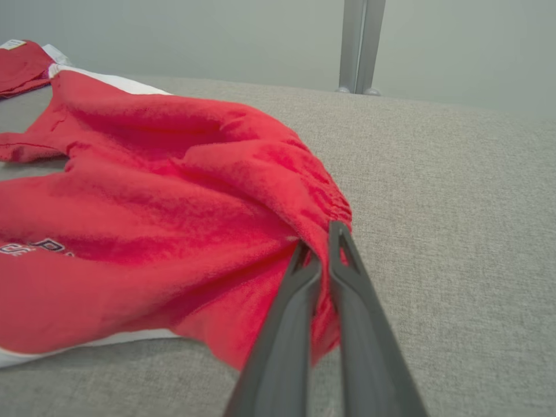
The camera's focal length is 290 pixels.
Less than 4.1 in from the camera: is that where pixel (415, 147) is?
no

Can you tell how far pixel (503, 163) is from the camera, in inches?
9.0 in

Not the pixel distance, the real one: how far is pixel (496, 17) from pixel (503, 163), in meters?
0.421 m

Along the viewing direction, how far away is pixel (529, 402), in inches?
4.7 in

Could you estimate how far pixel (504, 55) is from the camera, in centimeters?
48.6 cm

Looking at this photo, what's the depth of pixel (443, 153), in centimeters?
24.0 cm

